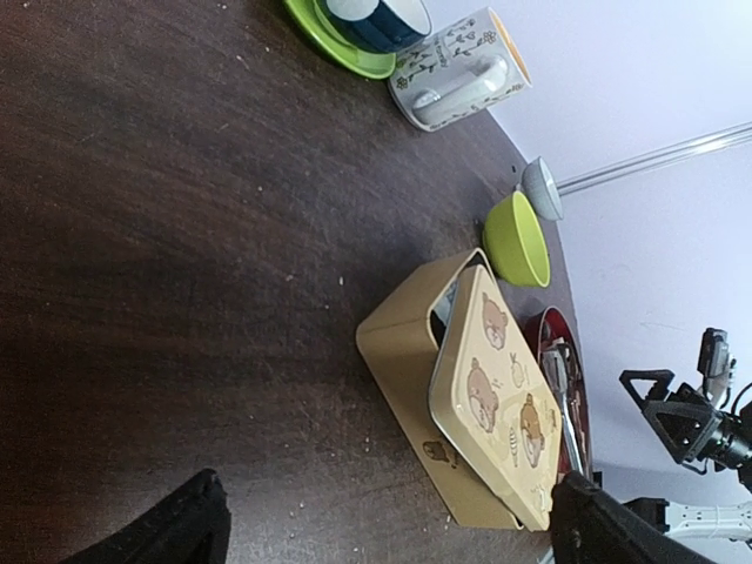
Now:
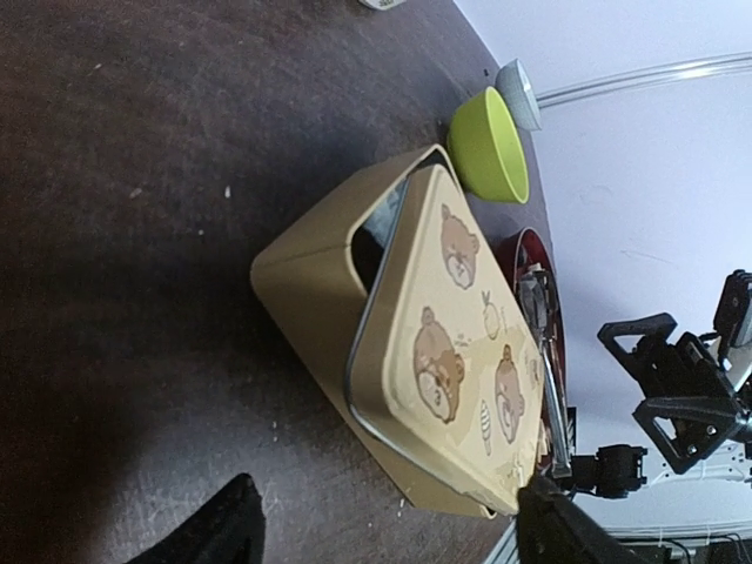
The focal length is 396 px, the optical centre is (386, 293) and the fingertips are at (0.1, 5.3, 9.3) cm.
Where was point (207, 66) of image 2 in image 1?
[323, 190]
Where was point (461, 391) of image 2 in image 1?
[496, 416]
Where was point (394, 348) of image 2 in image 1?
[457, 378]
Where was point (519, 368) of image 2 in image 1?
[540, 413]
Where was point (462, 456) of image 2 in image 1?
[497, 459]
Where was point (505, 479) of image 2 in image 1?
[529, 494]
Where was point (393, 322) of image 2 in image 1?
[456, 364]
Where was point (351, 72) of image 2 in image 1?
[412, 188]
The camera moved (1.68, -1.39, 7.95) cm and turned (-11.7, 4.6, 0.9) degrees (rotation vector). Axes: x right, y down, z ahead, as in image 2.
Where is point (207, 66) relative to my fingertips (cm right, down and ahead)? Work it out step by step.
In image 1: (323, 190)
Lens distortion: too large to triangulate
Depth ≈ 13.6 cm
Right of the camera ≈ -7.5 cm
Down from the camera ≈ -9.6 cm
Offset = (right, down, depth) - fingertips = (-7.5, -9.6, 13.6) - (0.1, 5.3, 9.3) = (-7.6, -14.9, 4.3) cm
Is that point where the fingertips would close? no
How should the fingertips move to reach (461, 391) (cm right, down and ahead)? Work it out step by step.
In image 1: (496, 416)
Lens distortion: too large to triangulate
Depth ≈ 14.7 cm
Right of the camera ≈ 2.9 cm
Down from the camera ≈ 3.8 cm
Offset = (right, down, depth) - fingertips = (2.9, 3.8, 14.7) - (0.1, 5.3, 9.3) = (2.8, -1.5, 5.4) cm
Is that point where the fingertips would close? no
